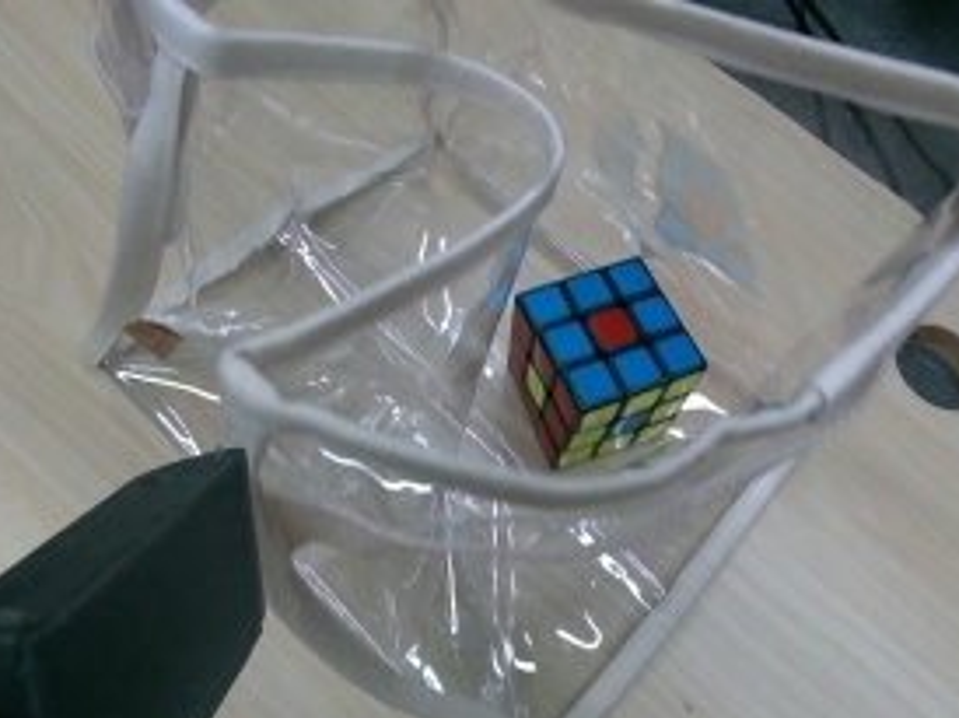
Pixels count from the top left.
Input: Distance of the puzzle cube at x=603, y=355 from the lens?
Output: About 0.287 metres.
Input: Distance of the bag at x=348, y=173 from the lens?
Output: About 0.379 metres.
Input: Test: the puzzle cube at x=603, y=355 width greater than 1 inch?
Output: Yes.
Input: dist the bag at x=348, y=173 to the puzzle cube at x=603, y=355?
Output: About 0.181 metres.
